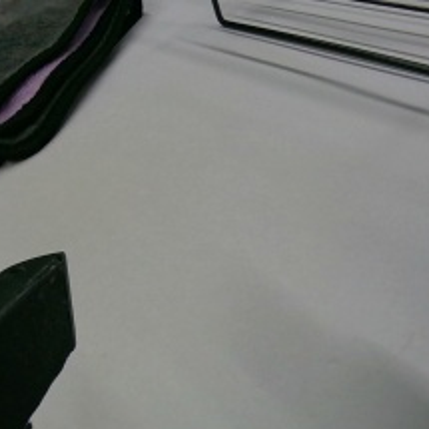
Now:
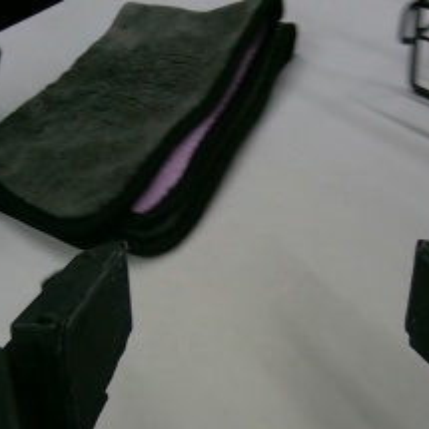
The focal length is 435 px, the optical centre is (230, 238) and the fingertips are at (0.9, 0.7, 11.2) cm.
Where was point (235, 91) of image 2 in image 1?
[86, 38]
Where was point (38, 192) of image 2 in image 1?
out of view
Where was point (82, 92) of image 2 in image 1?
out of view
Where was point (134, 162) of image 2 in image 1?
out of view
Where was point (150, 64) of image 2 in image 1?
[21, 32]
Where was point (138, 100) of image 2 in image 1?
[10, 58]
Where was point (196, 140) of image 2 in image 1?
[49, 71]
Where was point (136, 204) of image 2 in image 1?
out of view
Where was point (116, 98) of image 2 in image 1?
out of view
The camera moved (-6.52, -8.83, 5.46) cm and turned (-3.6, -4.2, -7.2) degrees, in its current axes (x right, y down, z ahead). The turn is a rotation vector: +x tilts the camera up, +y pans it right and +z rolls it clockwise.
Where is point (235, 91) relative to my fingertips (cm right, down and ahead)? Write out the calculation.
Match in image 1: (86, 38)
Lens distortion: small
Corrected for the turn = (86, 38) rotated by (3.6, 4.2, 7.2) degrees = (144, -7)
Shift in y = -7 − 91 = -98 px
Pixels from centre = -7 − 238 = -245 px
Depth = (focal length × move down − pixels from centre × move ahead) ÷ shift = (435 × (-8.83) − (-245) × 5.46) ÷ (-98) = (-3841.05 − (-1337.7)) ÷ (-98) = -2503.35 ÷ (-98) = 25.5 cm
Right of the camera = (x − centre x) × depth ÷ focal length = (235 − 230) × 25.5 ÷ 435 = 0.3 cm
Down from the camera = (y − centre y) × depth ÷ focal length = (91 − 238) × 25.5 ÷ 435 = -8.6 cm
From the fingertips = (right, down, depth) − fingertips = (0.3, -8.6, 25.5) − (0.9, 0.7, 11.2) = (-0.6, -9.3, 14.3) cm
Would closing now pinch that exact spot? no
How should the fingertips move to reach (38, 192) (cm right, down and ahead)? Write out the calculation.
Match in image 1: out of view, so can't triangulate
Estimated depth ≈ 22.9 cm
Right of the camera = (x − centre x) × depth ÷ focal length = (38 − 230) × 22.9 ÷ 435 = -10.1 cm
Down from the camera = (y − centre y) × depth ÷ focal length = (192 − 238) × 22.9 ÷ 435 = -2.4 cm
From the fingertips = (right, down, depth) − fingertips = (-10.1, -2.4, 22.9) − (0.9, 0.7, 11.2) = (-11.0, -3.1, 11.7) cm
Would closing now pinch that exact spot? no
